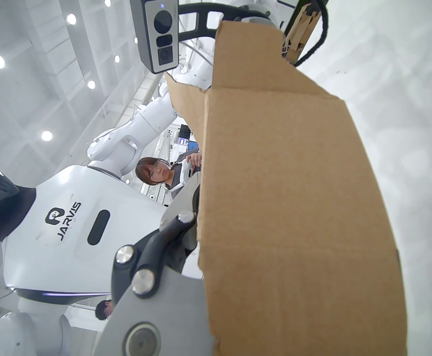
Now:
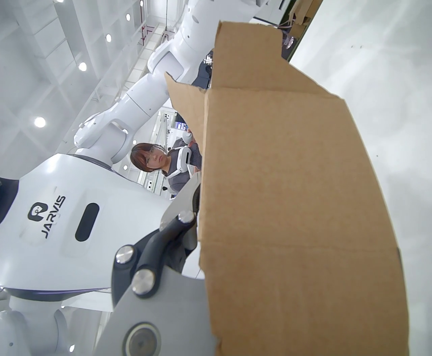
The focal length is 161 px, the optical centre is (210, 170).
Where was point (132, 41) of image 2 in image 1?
[139, 62]
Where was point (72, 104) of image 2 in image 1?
[79, 119]
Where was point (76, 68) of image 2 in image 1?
[85, 86]
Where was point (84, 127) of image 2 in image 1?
[98, 141]
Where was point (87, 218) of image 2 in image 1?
[99, 223]
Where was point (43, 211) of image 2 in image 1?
[60, 216]
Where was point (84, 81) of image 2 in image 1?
[92, 98]
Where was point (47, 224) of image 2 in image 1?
[63, 227]
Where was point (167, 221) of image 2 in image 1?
on the gripper
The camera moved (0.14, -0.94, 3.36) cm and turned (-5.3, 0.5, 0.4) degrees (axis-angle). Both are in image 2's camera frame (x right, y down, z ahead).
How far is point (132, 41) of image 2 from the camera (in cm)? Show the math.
Match in image 1: (139, 62)
Lens distortion: too large to triangulate
Depth by eye: about 545.6 cm
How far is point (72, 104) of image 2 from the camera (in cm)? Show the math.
Match in image 1: (79, 119)
Lens distortion: too large to triangulate
Depth by eye: about 408.9 cm
